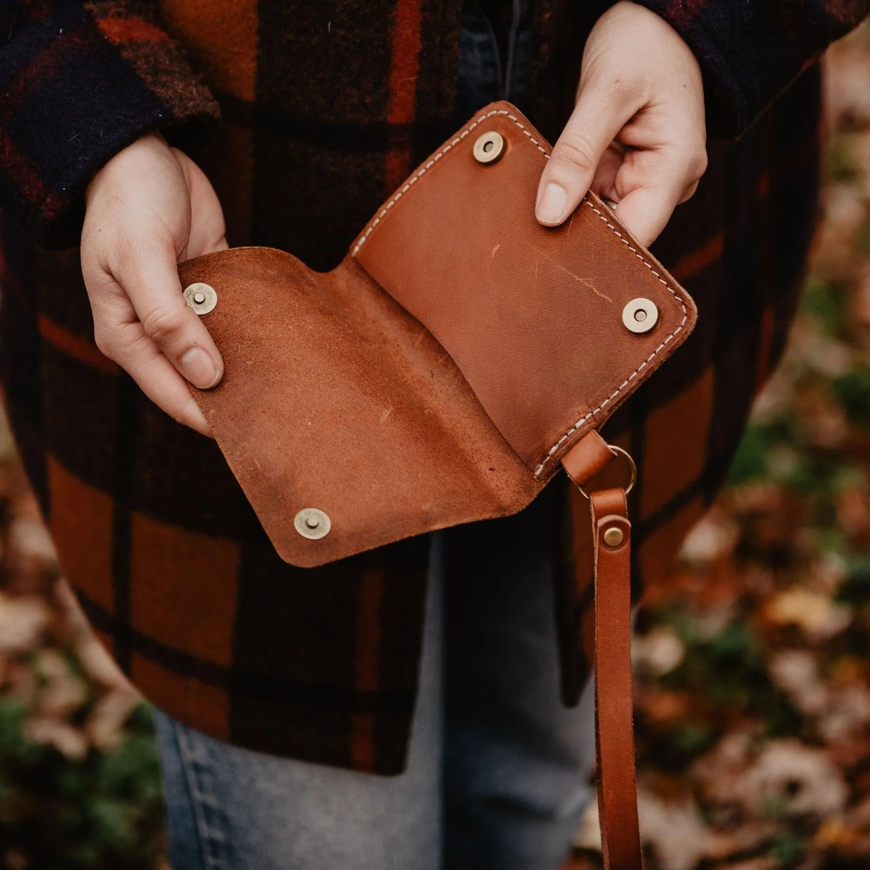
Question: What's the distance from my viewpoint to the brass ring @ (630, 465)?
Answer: 0.494 meters.

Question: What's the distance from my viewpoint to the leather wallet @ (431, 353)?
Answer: 0.532 meters.

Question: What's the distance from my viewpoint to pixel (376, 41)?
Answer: 0.506 meters.

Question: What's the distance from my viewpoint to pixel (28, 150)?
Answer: 0.502 meters.

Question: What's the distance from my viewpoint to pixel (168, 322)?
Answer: 0.479 meters.

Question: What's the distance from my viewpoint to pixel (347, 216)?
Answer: 0.539 meters.

